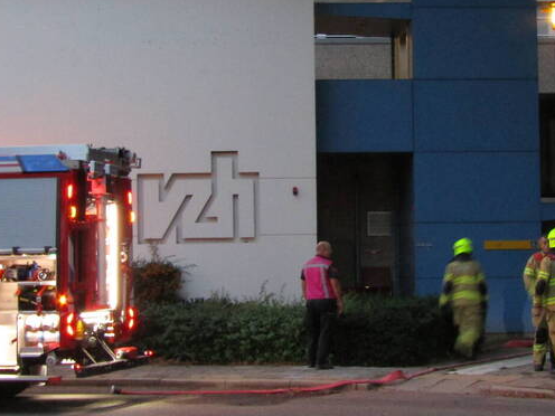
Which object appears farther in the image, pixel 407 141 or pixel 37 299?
pixel 407 141

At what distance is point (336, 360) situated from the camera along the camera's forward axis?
16541mm

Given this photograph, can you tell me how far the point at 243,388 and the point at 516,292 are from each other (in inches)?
249

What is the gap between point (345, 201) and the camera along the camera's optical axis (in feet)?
73.1

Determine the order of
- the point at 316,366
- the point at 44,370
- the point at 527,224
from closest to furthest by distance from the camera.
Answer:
1. the point at 44,370
2. the point at 316,366
3. the point at 527,224

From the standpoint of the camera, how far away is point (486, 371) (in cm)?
1581

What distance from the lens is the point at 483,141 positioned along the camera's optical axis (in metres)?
19.7

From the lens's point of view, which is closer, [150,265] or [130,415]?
[130,415]

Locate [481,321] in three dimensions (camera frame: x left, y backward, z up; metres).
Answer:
(-2.88, -16.84, -1.60)

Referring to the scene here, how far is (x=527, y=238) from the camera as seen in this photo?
1961cm

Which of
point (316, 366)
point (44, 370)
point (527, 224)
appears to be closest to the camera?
point (44, 370)

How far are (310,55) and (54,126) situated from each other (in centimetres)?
425

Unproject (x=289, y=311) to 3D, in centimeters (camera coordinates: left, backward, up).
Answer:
(-17, -1694, -145)

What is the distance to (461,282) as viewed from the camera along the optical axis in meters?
16.4

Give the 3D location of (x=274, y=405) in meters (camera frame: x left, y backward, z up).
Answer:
(0.03, -13.71, -2.24)

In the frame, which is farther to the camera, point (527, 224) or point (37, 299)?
point (527, 224)

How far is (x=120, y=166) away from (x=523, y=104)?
806 cm

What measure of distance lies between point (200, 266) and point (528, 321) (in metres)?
5.46

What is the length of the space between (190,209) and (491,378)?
620cm

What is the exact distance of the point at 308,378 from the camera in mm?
15283

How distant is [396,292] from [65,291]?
9.84m

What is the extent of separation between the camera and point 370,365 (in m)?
16.4

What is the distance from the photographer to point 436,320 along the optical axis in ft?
54.9
